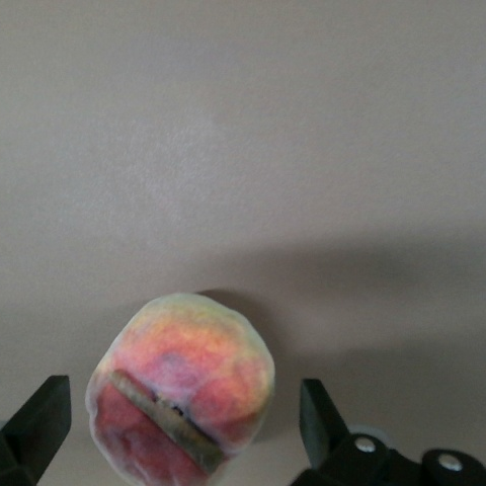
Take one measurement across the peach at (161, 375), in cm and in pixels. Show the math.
Actual span ≈ 6.3 cm
Opposite edges: (120, 334), (238, 452)
Apparent span = √((238 - 120)² + (452 - 334)²) = 167 px
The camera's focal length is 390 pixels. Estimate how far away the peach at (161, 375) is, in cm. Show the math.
Distance from the camera = focal length × actual span / apparent span = 390 × 6.3 / 167 = 14.7 cm
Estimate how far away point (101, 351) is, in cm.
20.8
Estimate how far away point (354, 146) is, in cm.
18.5
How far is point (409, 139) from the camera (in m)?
0.182
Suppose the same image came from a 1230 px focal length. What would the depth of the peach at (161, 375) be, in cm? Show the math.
Distance from the camera = focal length × actual span / apparent span = 1230 × 6.3 / 167 = 46.4 cm
